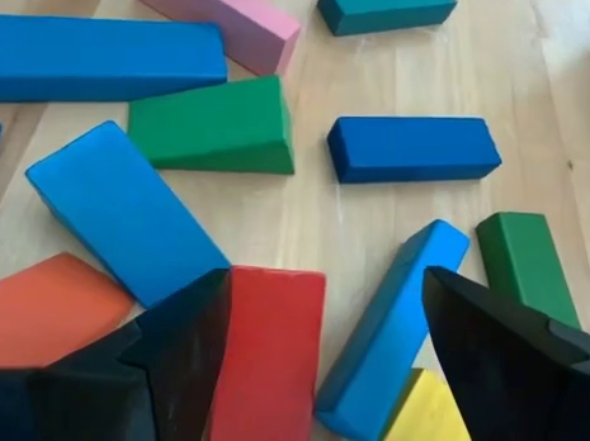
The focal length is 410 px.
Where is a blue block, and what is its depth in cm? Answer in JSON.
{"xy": [34, 58], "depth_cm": 14.3}
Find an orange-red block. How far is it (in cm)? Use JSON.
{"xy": [265, 384], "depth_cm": 11.6}
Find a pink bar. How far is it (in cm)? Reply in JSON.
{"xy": [260, 29], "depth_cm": 16.2}
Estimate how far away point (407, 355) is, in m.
0.120
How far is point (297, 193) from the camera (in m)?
0.161
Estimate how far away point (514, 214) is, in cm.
16.4
